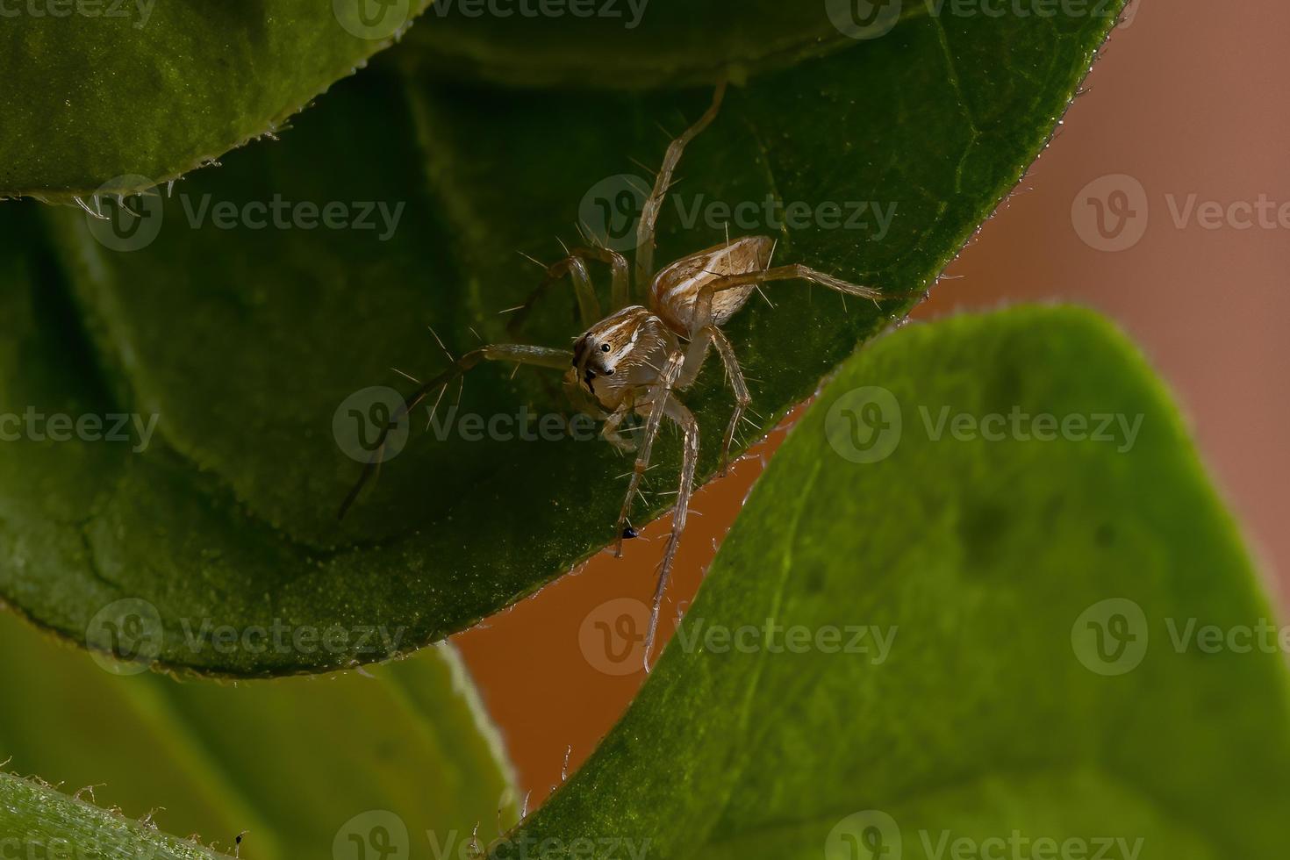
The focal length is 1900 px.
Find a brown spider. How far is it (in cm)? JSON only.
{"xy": [645, 347], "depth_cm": 5.7}
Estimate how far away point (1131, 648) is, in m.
0.032
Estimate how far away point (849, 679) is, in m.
0.034
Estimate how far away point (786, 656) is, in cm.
3.4
